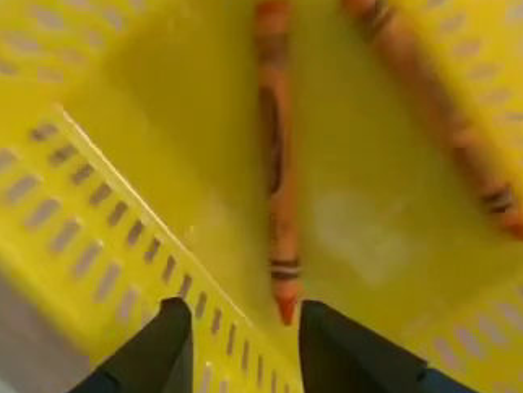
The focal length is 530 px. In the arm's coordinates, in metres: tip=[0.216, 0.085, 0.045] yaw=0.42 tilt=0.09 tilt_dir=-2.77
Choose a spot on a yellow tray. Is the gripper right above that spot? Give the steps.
Yellow tray: at (80, 200)
Where the gripper would land: (253, 235)
Offset right in the picture: about -0.044 m
Offset up in the picture: about 0.017 m
Picture right, in the arm's axes = (cos(yaw), sin(yaw)) = (cos(0.42), sin(0.42)) = (0.913, 0.408)
Picture up, in the arm's axes = (-sin(yaw), cos(yaw)) = (-0.408, 0.913)
Move = offset right * picture right + offset up * picture up = -0.044 * (0.913, 0.408) + 0.017 * (-0.408, 0.913) = (-0.047, -0.002) m
Target = tip + move = (0.216, 0.085) + (-0.047, -0.002) = (0.169, 0.083) m
Distance to move = sqrt((-0.047)^2 + (-0.002)^2) = 0.047 m
Lined up (within 0.02 m)? 0.047 >= 0.02, so no
